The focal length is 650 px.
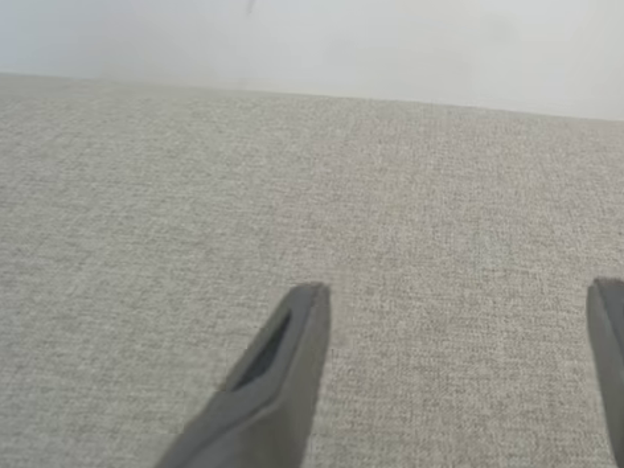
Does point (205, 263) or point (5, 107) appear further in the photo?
point (5, 107)

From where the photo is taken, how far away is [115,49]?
1.759 feet

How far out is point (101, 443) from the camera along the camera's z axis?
16.2cm

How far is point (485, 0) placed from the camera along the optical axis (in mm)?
454

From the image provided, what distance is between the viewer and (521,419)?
0.517 ft

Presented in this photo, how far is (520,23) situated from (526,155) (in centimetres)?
21.5

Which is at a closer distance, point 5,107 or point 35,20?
point 5,107

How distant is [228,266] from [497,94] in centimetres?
33.8

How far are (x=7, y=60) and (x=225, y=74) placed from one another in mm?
163

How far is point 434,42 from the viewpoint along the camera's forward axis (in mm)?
478

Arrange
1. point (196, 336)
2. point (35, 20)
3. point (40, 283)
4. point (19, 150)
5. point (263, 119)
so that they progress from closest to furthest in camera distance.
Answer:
1. point (196, 336)
2. point (40, 283)
3. point (19, 150)
4. point (263, 119)
5. point (35, 20)

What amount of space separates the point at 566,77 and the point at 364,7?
0.513ft

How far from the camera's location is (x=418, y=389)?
168 millimetres

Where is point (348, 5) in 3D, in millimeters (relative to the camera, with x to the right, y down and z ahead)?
(28, -162, 479)

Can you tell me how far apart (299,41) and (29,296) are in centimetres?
34.2

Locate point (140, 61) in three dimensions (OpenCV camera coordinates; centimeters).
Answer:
(-12.2, -12.8, 53.7)

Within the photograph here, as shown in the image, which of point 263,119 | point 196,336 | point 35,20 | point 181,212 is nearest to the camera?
point 196,336

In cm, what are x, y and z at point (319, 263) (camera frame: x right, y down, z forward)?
(0.3, 0.9, 21.4)

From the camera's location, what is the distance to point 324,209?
242 mm

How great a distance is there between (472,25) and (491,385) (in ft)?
1.182

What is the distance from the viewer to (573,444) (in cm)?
15.0

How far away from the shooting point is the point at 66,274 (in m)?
0.214
